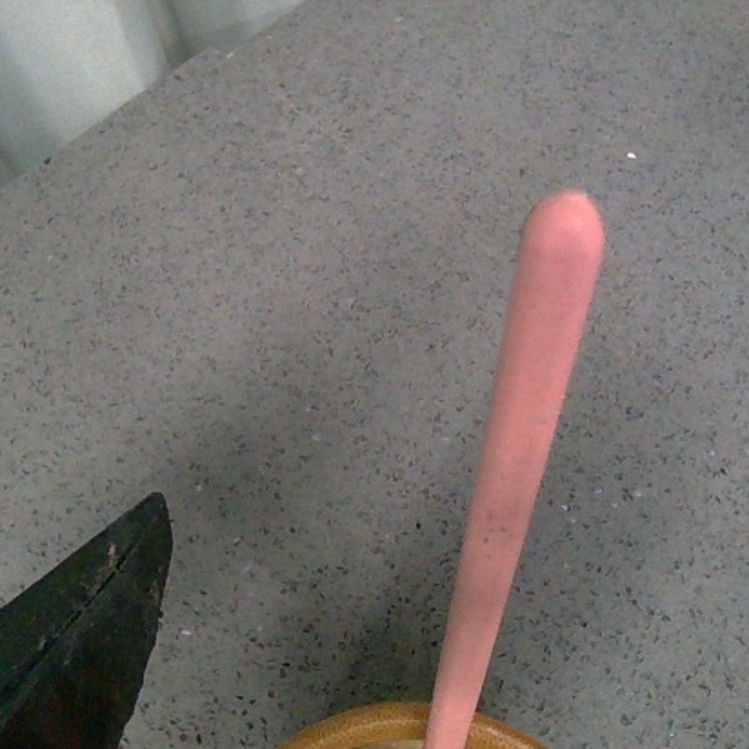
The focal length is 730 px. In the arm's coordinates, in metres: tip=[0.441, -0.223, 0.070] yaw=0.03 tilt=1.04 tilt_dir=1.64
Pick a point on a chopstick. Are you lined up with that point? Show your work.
Chopstick: pixel (522, 433)
Spot straight below the gripper: (447, 512)
Error right in the picture ~ 0.008 m
Error up in the picture ~ 0.002 m
Picture right, in the arm's axes = (cos(yaw), sin(yaw)) = (cos(0.03), sin(0.03)) = (1.000, 0.030)
Picture up, in the arm's axes = (-sin(yaw), cos(yaw)) = (-0.030, 1.000)
Move = error right * picture right + error up * picture up = 0.008 * (1.000, 0.030) + 0.002 * (-0.030, 1.000) = (0.008, 0.002) m
Goal = tip + move = (0.441, -0.223) + (0.008, 0.002) = (0.449, -0.221) m
Length of the move = sqrt(0.008**2 + 0.002**2) = 0.008 m
Lined up (within 0.02 m)? 0.008 < 0.02, so yes
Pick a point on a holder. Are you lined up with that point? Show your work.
Holder: pixel (339, 744)
Spot straight below the gripper: (447, 512)
Error right in the picture ~ -0.019 m
Error up in the picture ~ -0.028 m
Picture right, in the arm's axes = (cos(yaw), sin(yaw)) = (cos(0.03), sin(0.03)) = (1.000, 0.030)
Picture up, in the arm's axes = (-sin(yaw), cos(yaw)) = (-0.030, 1.000)
Move = error right * picture right + error up * picture up = -0.019 * (1.000, 0.030) + (-0.028) * (-0.030, 1.000) = (-0.018, -0.029) m
Goal = tip + move = (0.441, -0.223) + (-0.018, -0.029) = (0.423, -0.252) m
Length of the move = sqrt((-0.018)**2 + (-0.029)**2) = 0.034 m
Lined up (within 0.02 m)? 0.034 >= 0.02, so no
